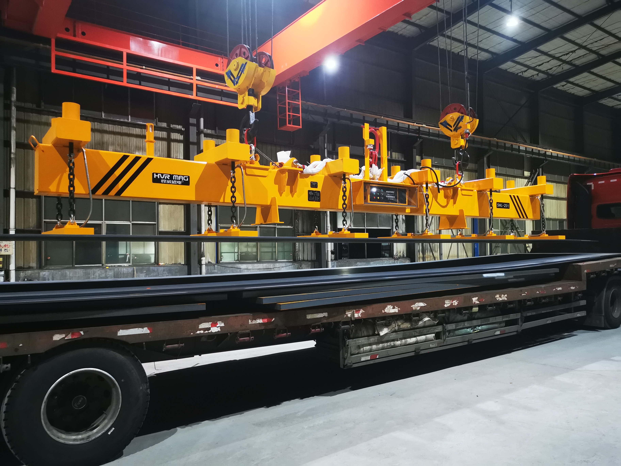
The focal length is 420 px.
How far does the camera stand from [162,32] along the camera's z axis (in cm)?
1114

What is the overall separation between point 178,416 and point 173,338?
0.96 meters

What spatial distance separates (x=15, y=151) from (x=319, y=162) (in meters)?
7.76

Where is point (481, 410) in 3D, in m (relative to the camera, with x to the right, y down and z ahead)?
(1.37, 1.42, 3.33)

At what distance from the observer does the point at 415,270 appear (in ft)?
18.4

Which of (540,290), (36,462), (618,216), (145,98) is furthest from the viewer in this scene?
(145,98)

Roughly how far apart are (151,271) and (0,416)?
27.4 feet

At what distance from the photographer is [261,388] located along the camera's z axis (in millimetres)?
4008

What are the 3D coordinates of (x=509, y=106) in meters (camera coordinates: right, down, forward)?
(9.54, -6.07, 20.05)

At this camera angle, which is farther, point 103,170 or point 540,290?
point 540,290

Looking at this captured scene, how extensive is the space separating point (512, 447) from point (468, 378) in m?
1.48

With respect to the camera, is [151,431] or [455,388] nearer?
[151,431]

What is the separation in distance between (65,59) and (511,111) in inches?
740

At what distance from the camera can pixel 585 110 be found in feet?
78.8

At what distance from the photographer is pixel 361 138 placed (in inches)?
598

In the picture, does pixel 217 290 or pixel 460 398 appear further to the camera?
pixel 460 398

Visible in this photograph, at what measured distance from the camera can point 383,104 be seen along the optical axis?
15.7 meters

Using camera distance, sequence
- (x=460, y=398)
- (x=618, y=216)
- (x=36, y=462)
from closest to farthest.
(x=36, y=462) → (x=460, y=398) → (x=618, y=216)

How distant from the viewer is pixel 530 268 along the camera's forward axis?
5.49 metres

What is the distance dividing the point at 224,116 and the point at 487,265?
28.0ft

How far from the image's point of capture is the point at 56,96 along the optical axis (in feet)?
31.7

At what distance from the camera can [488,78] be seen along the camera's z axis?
62.4ft

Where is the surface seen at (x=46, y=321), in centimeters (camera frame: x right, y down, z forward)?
(-163, 55, 258)
